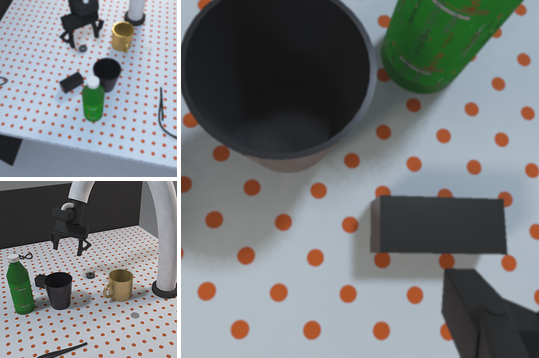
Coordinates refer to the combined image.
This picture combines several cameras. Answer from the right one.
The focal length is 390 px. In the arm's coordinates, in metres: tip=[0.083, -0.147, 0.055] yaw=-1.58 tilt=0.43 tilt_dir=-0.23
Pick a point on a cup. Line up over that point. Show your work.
Cup: pixel (277, 72)
Going straight down, the gripper lands at: (307, 269)
Offset right in the image ≈ -0.023 m
Offset up in the image ≈ 0.125 m
Image right, in the arm's axes = (cos(yaw), sin(yaw)) = (cos(-1.58), sin(-1.58)) = (-0.009, -1.000)
Image up, in the arm's axes = (-sin(yaw), cos(yaw)) = (1.000, -0.009)
Move = offset right · image right + offset up · image up = -0.023 · (-0.009, -1.000) + 0.125 · (1.000, -0.009) = (0.125, 0.022) m
Goal = tip + move = (0.083, -0.147) + (0.125, 0.022) = (0.208, -0.125) m
Distance to move = √(0.125² + 0.022²) = 0.127 m
Lined up already (within 0.02 m)? 0.127 ≥ 0.02, so no
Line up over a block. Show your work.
Block: pixel (437, 225)
Going straight down, the gripper lands at: (307, 269)
Offset right in the image ≈ 0.076 m
Offset up in the image ≈ 0.027 m
Image right, in the arm's axes = (cos(yaw), sin(yaw)) = (cos(-1.58), sin(-1.58)) = (-0.009, -1.000)
Image up, in the arm's axes = (-sin(yaw), cos(yaw)) = (1.000, -0.009)
Move = offset right · image right + offset up · image up = 0.076 · (-0.009, -1.000) + 0.027 · (1.000, -0.009) = (0.026, -0.076) m
Goal = tip + move = (0.083, -0.147) + (0.026, -0.076) = (0.109, -0.223) m
Distance to move = √(0.026² + (-0.076)²) = 0.080 m
Lined up already (within 0.02 m)? 0.080 ≥ 0.02, so no
